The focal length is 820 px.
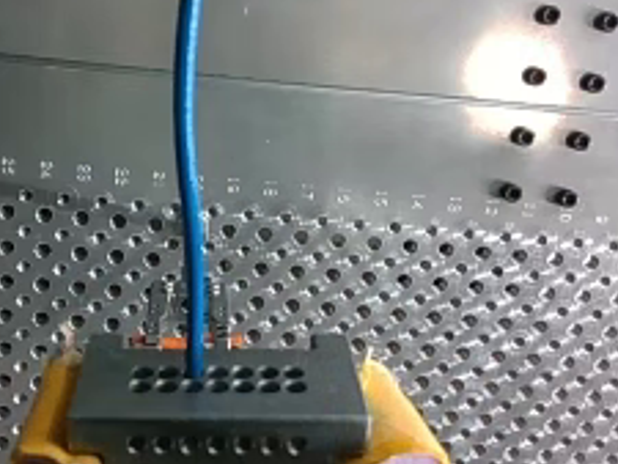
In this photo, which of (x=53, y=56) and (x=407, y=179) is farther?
(x=407, y=179)

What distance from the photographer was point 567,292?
1.577 feet

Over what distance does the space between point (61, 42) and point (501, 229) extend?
0.829 feet

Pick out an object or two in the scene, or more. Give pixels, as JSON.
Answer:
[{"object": "small grey rectangular connector", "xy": [221, 396]}]

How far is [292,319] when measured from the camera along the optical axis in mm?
465

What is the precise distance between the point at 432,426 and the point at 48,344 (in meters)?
0.228

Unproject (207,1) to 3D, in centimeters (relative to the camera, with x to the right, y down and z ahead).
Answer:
(-5.1, -11.5, 41.4)

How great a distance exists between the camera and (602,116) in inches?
17.98

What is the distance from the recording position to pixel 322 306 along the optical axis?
1.536ft

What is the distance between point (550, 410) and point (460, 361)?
6.3 centimetres

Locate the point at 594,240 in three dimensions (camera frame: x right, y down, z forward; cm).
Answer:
(15.4, 0.5, 47.5)

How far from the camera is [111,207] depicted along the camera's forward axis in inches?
17.09

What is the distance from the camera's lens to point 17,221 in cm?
42.9

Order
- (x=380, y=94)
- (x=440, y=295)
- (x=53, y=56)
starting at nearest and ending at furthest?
(x=53, y=56), (x=380, y=94), (x=440, y=295)

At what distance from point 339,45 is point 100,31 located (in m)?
0.121

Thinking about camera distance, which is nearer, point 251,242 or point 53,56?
point 53,56

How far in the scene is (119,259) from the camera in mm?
446

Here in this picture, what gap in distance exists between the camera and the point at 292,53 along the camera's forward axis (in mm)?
427
